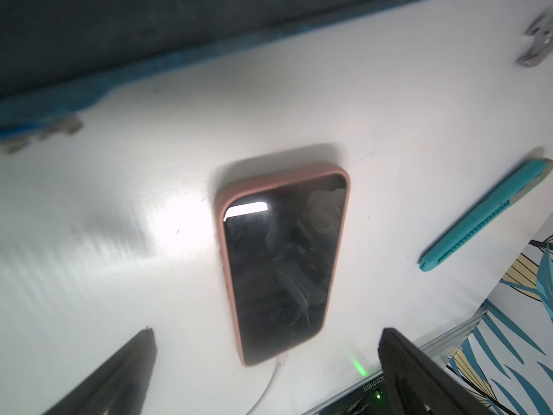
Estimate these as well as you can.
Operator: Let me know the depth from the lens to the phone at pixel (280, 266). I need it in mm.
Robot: 136 millimeters
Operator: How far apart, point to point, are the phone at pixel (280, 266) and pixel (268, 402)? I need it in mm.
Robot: 202 millimeters
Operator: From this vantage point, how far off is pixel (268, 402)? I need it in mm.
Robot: 251 millimeters
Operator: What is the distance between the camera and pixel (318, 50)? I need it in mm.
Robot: 96 millimeters
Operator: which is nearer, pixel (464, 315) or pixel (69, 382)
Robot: Pixel (69, 382)
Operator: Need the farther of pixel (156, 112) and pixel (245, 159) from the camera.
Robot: Pixel (245, 159)
